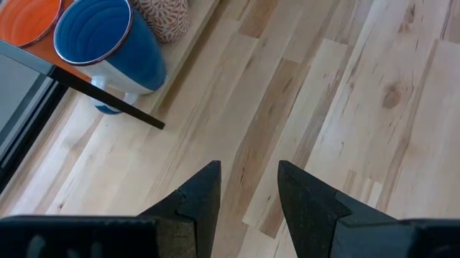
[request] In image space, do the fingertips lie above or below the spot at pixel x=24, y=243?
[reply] above
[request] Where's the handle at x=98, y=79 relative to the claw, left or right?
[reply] left
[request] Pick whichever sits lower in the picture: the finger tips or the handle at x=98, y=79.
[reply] the finger tips
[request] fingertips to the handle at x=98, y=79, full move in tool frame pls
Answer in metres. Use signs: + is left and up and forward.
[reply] (+0.146, +0.025, +0.140)
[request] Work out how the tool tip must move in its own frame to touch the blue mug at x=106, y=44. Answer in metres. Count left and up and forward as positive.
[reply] (+0.155, +0.059, +0.184)
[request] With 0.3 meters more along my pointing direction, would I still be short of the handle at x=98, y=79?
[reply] no
